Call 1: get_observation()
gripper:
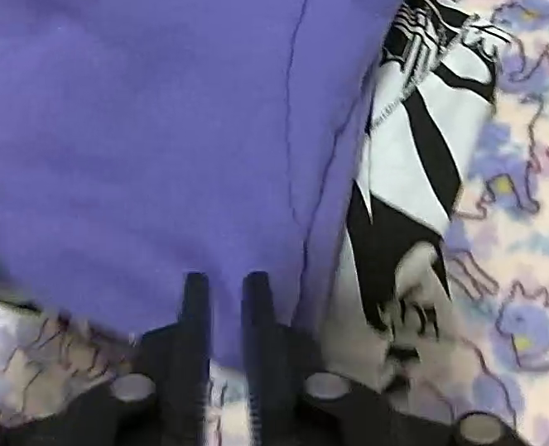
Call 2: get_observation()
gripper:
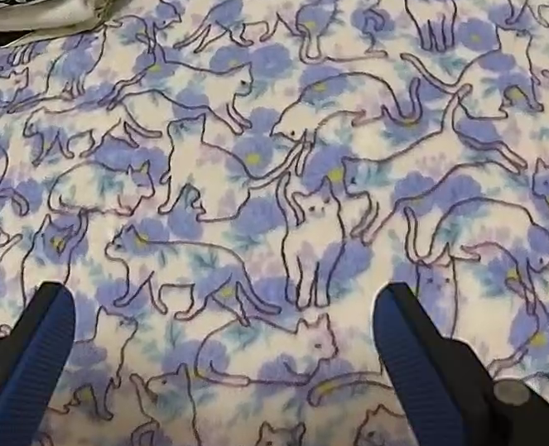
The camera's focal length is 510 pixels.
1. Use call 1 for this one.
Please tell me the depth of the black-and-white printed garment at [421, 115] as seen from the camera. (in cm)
24.3
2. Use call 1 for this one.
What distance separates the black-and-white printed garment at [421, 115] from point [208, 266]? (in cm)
13.2
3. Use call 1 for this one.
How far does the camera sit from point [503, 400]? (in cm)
29.5
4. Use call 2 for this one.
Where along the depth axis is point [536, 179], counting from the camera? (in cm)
39.8
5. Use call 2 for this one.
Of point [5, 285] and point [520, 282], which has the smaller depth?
point [520, 282]
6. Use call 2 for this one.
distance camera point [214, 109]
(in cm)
46.8
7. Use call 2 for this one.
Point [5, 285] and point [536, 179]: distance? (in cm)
49.6
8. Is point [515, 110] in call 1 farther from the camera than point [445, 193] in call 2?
Nope.
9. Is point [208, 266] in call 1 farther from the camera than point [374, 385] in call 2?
Nope.
